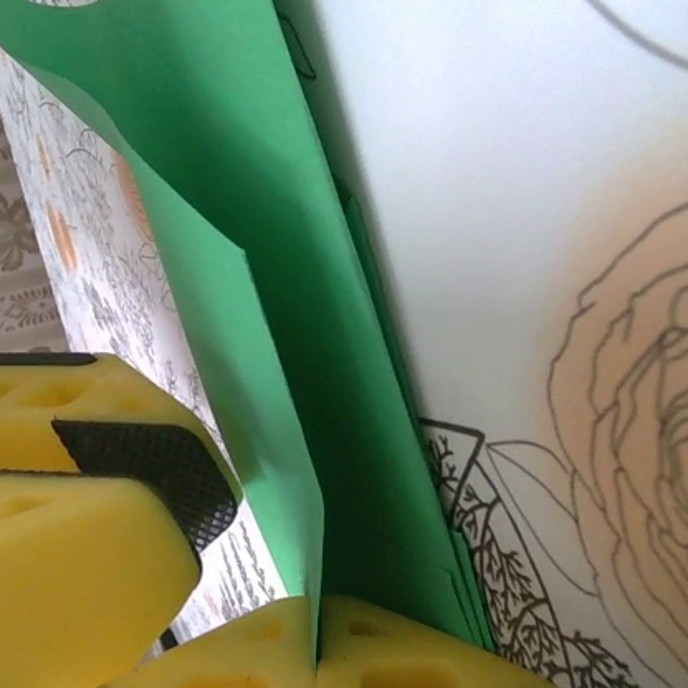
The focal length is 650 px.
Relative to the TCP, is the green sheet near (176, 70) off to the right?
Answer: No
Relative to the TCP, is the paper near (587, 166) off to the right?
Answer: Yes
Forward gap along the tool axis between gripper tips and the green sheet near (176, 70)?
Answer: 1.2 in
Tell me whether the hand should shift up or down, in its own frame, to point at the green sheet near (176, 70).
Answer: Up
